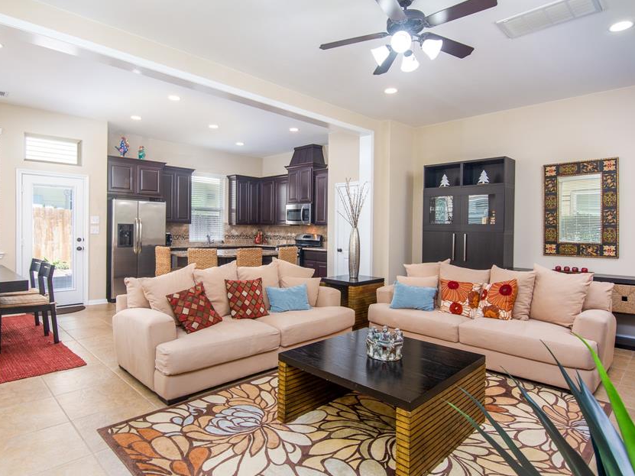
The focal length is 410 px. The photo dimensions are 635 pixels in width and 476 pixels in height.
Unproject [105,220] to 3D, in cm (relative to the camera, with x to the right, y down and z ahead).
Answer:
(-327, -27, 631)

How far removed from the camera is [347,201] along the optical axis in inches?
249

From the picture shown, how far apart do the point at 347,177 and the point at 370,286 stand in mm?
2102

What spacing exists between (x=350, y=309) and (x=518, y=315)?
1.58 meters

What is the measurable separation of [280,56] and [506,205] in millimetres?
3244

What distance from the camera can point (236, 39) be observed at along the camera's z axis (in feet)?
11.4

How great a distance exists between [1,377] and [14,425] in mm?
1023

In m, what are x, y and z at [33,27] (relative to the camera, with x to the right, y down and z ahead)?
(-2.01, -1.49, 2.88)

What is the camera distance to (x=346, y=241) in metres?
6.49

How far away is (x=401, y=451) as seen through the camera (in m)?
2.03

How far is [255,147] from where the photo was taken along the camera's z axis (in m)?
8.11

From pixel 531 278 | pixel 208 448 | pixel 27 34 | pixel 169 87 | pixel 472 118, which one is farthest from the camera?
pixel 472 118

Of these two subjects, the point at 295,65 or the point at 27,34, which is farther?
the point at 295,65

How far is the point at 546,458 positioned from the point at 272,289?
2528 millimetres

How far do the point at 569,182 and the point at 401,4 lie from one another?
3.30m

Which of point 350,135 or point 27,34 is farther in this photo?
point 350,135

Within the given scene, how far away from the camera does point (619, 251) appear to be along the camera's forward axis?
4.62 metres

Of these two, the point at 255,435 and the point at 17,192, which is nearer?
the point at 255,435

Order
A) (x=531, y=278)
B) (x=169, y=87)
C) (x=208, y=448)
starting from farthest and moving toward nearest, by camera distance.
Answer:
(x=169, y=87) → (x=531, y=278) → (x=208, y=448)

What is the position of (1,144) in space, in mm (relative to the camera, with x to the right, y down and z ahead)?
(-4166, -1239, 5364)

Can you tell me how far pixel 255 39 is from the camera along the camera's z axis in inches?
136

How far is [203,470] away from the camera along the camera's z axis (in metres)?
2.10

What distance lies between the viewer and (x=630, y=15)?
3.06 metres
